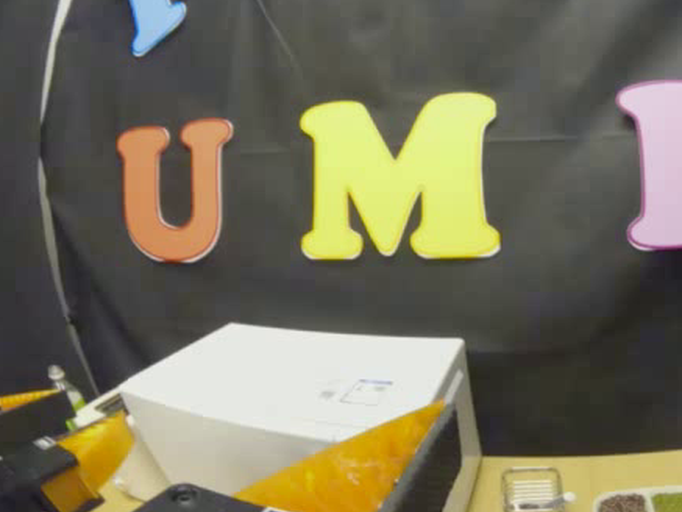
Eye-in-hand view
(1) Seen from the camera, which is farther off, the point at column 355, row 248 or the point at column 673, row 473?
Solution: The point at column 355, row 248
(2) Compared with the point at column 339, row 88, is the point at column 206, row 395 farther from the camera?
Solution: No
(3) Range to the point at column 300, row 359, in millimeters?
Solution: ~753 mm
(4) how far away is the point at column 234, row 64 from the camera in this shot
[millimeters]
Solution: ~924 mm
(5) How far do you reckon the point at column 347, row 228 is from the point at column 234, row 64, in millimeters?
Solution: ~434 mm
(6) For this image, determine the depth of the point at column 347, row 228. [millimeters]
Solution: ~898 mm
